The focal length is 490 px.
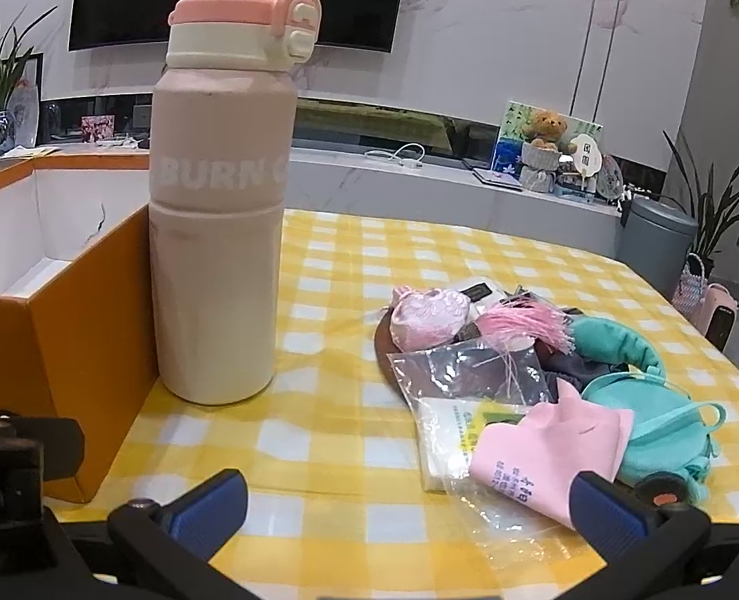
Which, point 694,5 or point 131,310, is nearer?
point 131,310

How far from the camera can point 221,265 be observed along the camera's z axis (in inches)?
10.44

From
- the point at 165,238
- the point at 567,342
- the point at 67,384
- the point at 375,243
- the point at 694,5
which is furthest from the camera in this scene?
the point at 694,5

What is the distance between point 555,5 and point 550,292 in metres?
1.501

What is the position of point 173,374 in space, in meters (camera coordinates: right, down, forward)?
(-0.124, 0.044, 0.299)

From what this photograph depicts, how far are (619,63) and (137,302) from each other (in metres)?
1.915

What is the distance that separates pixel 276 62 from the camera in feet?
0.755

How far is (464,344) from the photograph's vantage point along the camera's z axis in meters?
0.337

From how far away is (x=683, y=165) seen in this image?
1.712 m

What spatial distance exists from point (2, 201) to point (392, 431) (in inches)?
16.19

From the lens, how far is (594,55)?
5.187ft

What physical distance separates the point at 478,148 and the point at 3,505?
1.874 metres

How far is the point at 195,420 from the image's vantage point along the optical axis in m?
0.292

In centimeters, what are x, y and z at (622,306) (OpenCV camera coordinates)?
(30.2, 0.2, 55.1)

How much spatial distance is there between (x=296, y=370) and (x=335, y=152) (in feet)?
4.839

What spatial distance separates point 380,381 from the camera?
35.8 centimetres

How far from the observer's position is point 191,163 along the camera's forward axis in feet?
0.774

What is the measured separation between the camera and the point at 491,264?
60.8 cm

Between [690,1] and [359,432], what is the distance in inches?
83.75

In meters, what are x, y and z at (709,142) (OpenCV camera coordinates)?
(1.395, -0.707, 1.688)

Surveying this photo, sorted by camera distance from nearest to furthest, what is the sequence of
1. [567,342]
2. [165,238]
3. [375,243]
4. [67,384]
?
[67,384]
[165,238]
[567,342]
[375,243]

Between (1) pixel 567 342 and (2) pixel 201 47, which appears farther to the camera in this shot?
(1) pixel 567 342

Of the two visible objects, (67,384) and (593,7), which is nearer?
(67,384)
